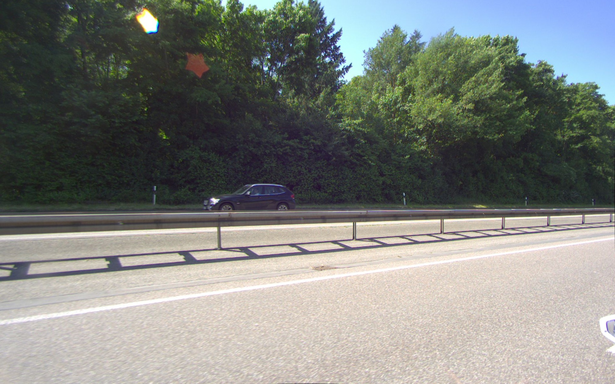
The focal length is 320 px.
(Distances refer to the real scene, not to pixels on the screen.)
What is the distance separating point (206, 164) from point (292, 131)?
8.41 m

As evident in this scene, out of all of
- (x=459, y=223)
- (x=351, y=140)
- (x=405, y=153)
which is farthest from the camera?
(x=405, y=153)

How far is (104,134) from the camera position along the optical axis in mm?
18574

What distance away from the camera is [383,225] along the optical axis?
1162 cm

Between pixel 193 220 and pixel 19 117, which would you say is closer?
pixel 193 220

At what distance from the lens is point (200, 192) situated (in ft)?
69.8

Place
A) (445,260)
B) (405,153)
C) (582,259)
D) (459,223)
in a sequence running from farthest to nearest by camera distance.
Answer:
(405,153) → (459,223) → (582,259) → (445,260)

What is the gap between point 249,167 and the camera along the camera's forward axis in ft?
78.6

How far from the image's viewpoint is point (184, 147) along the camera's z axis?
2246 centimetres

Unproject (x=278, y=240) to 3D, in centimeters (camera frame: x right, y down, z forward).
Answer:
(-82, 118, 839)

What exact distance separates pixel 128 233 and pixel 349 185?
21626 millimetres

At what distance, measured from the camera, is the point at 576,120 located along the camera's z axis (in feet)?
181

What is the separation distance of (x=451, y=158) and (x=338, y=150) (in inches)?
698

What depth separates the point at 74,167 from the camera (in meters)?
18.7

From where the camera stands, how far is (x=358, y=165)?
2863 centimetres

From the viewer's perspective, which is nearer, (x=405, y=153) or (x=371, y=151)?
(x=371, y=151)

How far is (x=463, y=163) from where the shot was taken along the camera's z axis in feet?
133

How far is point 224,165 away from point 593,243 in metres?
20.4

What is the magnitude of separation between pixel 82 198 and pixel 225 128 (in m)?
10.1

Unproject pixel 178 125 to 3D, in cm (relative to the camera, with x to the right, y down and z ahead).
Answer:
(-945, -478, 2265)

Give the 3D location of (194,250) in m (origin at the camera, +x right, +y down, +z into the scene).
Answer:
(-2.54, 1.19, 6.96)

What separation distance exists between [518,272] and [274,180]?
65.8 ft

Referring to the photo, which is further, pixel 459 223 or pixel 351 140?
pixel 351 140
